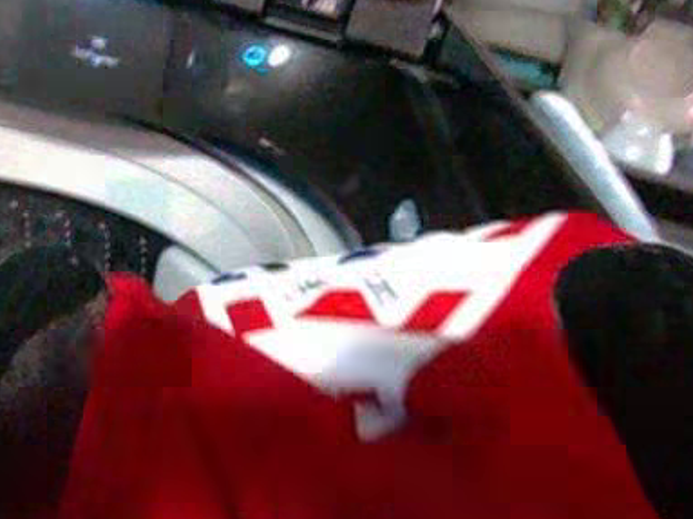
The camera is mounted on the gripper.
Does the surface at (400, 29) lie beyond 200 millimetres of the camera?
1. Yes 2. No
1
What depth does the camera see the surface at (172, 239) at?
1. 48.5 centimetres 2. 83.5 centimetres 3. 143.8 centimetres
1
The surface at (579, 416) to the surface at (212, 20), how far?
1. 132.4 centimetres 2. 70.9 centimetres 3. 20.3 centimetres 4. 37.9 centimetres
4
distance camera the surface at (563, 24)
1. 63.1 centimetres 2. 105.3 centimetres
2
